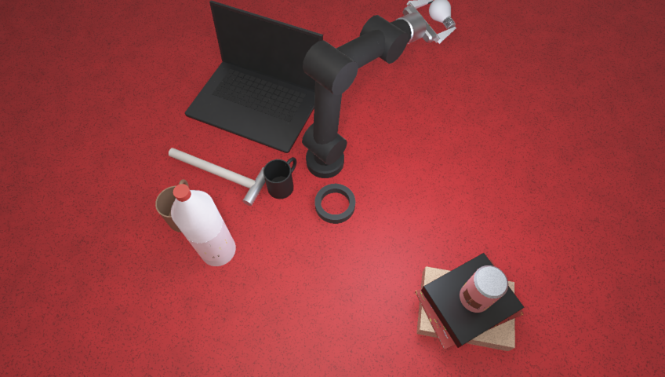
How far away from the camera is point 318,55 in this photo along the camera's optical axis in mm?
915

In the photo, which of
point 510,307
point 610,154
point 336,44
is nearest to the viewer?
point 510,307

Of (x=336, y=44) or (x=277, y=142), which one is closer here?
(x=277, y=142)

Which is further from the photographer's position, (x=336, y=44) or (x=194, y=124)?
(x=336, y=44)

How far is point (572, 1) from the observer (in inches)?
61.49

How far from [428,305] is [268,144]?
614mm

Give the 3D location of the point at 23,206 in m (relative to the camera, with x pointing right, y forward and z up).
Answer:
(-0.819, 1.184, -0.049)

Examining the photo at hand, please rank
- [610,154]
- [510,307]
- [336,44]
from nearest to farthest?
[510,307], [610,154], [336,44]

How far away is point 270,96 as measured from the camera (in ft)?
4.41

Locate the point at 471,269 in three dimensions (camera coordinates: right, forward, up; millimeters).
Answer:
(312, 1001, -182)

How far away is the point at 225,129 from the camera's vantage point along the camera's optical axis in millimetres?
1290

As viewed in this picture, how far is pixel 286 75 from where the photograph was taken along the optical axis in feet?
4.42

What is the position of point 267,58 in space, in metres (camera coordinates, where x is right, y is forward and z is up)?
(-0.192, 1.322, 0.385)

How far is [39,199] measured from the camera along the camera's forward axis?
1195 millimetres

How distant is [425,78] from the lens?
54.90 inches

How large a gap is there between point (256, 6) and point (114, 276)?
1004mm

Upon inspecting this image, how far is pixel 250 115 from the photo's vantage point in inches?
51.61

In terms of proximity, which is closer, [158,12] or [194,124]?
[194,124]

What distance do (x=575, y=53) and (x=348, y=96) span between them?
0.76 metres

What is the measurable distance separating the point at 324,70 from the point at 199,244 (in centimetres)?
46.0

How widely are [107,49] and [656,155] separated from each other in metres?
1.70

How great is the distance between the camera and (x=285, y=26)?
3.935 ft

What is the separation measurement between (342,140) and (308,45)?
0.30 m
